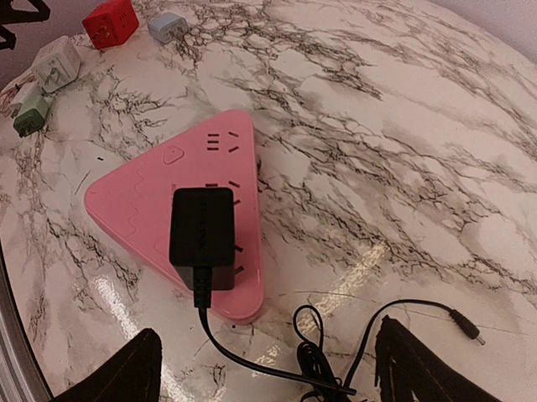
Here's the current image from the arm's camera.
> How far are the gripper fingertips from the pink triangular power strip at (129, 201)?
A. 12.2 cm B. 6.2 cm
A
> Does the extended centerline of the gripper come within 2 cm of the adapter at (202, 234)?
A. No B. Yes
A
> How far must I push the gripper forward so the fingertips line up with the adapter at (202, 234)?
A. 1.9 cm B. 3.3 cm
B
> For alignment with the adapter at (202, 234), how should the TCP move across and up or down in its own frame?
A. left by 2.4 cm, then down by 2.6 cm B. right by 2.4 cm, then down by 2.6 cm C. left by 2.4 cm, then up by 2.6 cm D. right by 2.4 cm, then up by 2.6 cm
C
